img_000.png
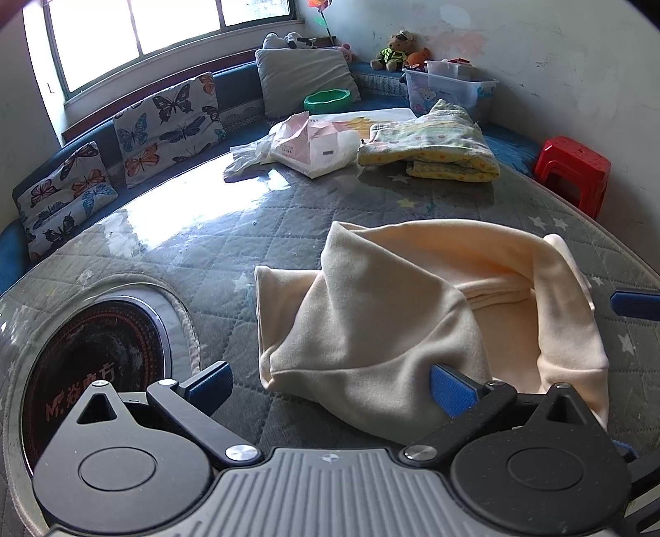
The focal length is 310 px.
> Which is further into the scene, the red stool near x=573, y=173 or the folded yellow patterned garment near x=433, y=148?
Probably the red stool.
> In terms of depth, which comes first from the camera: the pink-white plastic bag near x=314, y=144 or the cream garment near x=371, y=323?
The cream garment is nearer.
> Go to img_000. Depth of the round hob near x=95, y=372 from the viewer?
Roughly 0.220 m.
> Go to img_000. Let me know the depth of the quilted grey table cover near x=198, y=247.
That's 0.316 m.
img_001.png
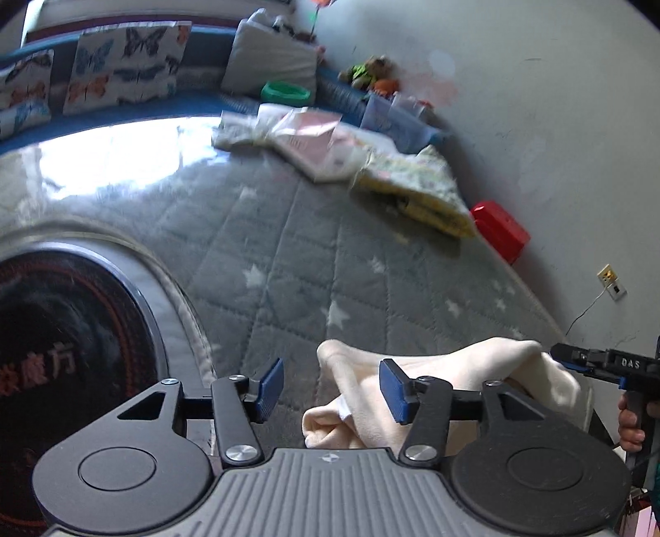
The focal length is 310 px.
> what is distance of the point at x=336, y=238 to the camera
It's 0.309 m away.
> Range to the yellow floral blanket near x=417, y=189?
Depth: 0.385 m.
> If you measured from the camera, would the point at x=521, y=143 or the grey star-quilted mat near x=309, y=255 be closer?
That's the grey star-quilted mat near x=309, y=255.
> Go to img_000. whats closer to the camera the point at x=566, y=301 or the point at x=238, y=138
The point at x=566, y=301 is closer.
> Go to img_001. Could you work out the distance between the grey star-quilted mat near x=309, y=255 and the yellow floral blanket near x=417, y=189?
Close to 0.200 m.
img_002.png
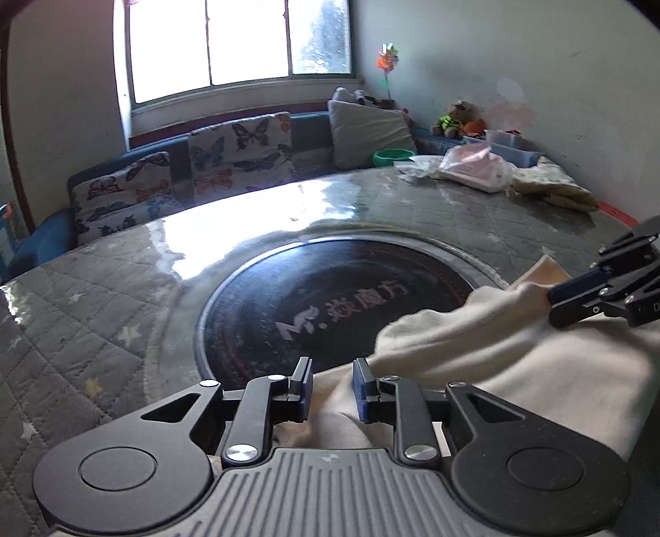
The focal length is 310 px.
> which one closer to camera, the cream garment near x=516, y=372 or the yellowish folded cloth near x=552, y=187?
The cream garment is closest.
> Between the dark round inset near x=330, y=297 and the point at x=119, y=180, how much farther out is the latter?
Around 1.002 m deeper.
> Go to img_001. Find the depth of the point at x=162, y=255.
Somewhere near 0.215 m.
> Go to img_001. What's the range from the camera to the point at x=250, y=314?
It's roughly 0.214 m from the lens.
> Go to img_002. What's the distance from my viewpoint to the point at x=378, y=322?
About 0.222 m from the camera.
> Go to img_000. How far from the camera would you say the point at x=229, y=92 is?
It's roughly 1.447 m from the lens.
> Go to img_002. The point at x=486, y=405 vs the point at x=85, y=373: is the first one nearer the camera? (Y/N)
Y
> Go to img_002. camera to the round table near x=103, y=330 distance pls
The round table near x=103, y=330 sits about 0.219 m away.
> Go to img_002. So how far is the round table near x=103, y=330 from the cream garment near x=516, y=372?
It comes to 0.320 m.
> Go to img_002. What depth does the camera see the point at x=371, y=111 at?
Close to 1.815 m.
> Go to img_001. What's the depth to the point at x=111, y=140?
Maybe 0.282 m.
